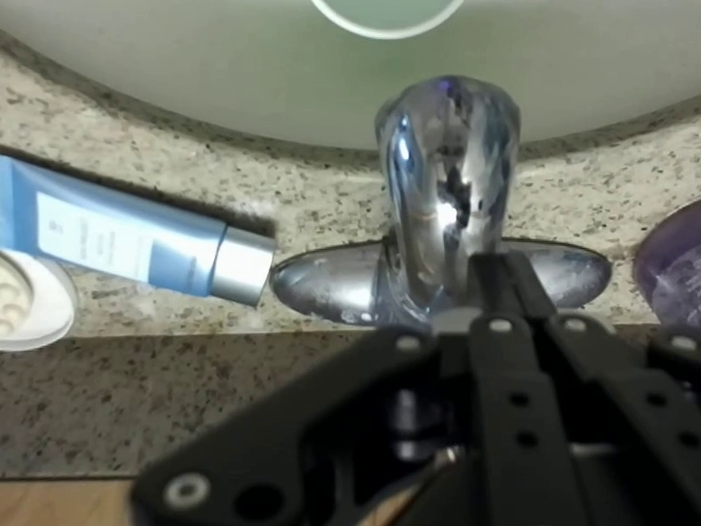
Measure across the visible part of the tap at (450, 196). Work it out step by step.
Real size: about 3.5 cm
Opposite edges: (390, 201), (509, 193)
Size in pixels = sqrt((509 - 390)^2 + (201 - 193)^2) = 119 px
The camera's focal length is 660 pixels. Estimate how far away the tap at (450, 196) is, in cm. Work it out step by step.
Depth = focal length * real size / size in pixels = 660 * 3.5 / 119 = 19.4 cm
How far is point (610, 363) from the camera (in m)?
0.11
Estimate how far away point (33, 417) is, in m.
0.32
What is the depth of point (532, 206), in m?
0.29
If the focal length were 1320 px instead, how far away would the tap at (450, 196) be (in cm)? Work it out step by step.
Depth = focal length * real size / size in pixels = 1320 * 3.5 / 119 = 38.8 cm
